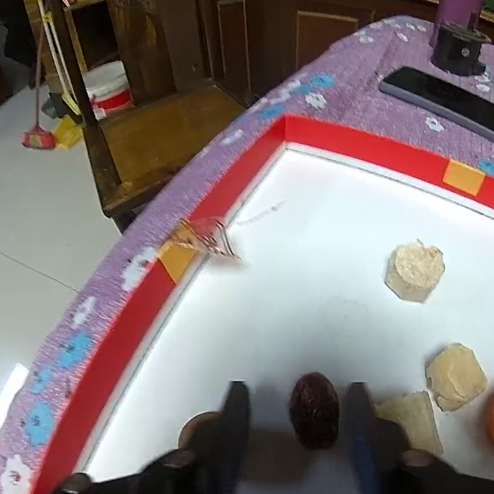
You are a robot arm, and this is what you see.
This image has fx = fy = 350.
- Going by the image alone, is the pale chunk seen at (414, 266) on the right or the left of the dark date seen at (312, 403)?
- right
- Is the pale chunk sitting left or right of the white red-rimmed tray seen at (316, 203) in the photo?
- right
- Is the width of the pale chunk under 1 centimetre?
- nope
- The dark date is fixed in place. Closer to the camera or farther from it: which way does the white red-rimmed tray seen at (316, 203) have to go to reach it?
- closer
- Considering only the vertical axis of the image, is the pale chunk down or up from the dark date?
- up
